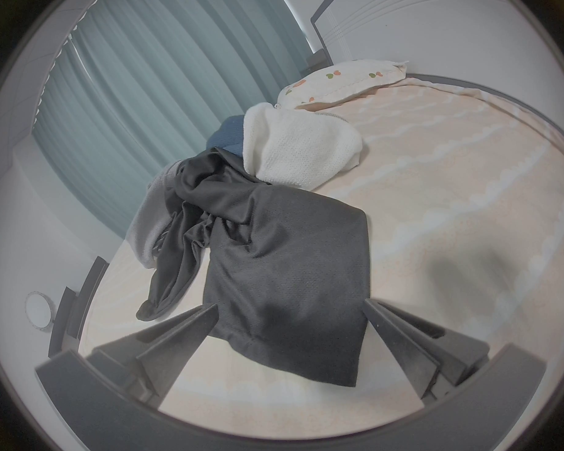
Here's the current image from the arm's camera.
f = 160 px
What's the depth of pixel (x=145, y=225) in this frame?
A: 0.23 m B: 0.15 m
A
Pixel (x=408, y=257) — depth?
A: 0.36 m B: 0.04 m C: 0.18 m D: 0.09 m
D
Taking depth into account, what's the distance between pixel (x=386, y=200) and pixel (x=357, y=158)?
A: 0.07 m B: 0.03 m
A
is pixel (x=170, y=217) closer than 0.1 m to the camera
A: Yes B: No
B
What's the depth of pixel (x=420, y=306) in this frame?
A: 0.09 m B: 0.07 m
B
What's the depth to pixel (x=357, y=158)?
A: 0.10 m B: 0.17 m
B
